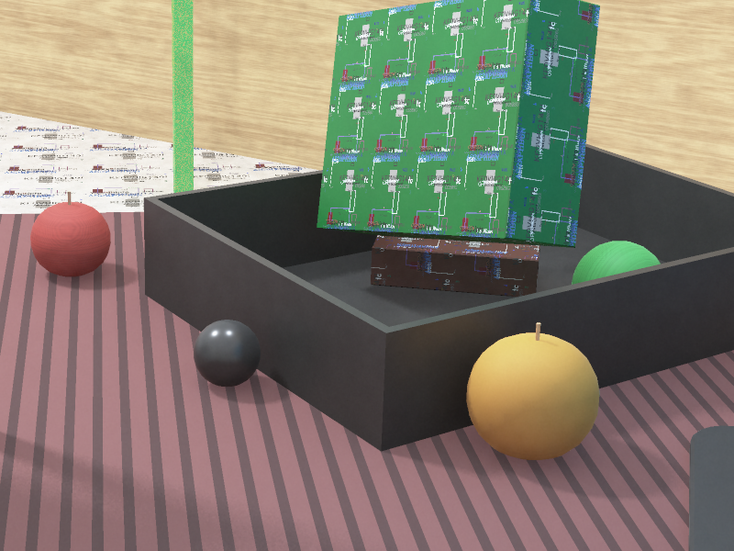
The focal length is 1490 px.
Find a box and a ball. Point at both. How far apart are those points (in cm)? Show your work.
Box: pixel (461, 121), depth ≈ 98.3 cm
Ball: pixel (227, 353), depth ≈ 93.1 cm
Difference in the image plane ≈ 21.1 cm
Depth difference = 98.3 - 93.1 = 5.2 cm
Distance = √(difference in the image plane² + depth difference²) = √(21.1² + 5.2²) = 21.7 cm
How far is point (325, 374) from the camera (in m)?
0.91
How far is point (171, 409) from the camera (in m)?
0.92
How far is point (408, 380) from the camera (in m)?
0.87
